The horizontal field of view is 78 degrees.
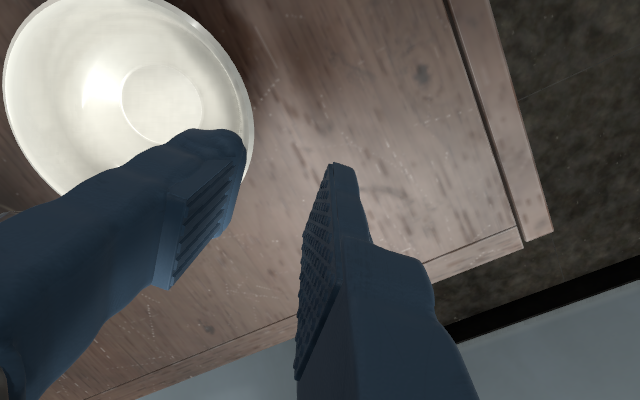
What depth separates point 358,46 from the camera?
0.188m

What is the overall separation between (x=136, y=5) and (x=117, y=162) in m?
0.080

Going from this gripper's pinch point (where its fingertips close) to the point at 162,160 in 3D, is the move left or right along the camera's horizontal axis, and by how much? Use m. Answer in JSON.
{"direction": "left", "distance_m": 0.037}

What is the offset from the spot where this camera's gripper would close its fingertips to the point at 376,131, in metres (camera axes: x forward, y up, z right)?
(0.062, 0.036, 0.032)

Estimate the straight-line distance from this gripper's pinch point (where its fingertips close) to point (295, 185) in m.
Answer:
0.076

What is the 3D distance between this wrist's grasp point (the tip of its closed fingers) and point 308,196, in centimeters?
7.8

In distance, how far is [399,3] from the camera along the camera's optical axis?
0.592 ft

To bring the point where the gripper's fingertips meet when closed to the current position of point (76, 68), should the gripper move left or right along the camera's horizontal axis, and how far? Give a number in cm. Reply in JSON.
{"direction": "left", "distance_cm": 10.7}

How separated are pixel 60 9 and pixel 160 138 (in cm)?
7.0

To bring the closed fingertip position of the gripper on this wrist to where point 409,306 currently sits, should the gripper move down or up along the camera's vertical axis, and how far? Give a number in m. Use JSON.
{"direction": "down", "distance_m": 0.021}

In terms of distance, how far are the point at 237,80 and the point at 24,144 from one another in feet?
0.311

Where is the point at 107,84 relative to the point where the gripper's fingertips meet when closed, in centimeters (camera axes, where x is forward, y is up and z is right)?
(4.1, 5.4, -9.8)

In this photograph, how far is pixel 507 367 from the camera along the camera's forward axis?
3.711 feet

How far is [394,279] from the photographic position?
0.080m

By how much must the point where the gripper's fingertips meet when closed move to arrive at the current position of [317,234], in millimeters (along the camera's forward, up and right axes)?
(-30, -11, 2)

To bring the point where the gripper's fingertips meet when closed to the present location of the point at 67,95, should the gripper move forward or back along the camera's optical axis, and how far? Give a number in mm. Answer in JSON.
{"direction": "forward", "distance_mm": 34}

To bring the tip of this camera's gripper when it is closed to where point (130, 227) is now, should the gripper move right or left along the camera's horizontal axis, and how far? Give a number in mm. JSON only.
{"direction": "left", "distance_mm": 35}

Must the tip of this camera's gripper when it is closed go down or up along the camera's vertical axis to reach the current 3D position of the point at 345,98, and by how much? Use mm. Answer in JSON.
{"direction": "up", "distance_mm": 51}

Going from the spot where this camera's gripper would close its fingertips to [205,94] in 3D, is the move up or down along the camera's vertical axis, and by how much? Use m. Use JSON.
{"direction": "up", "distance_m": 0.050}

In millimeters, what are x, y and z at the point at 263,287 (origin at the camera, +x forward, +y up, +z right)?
(250, -56, -36)
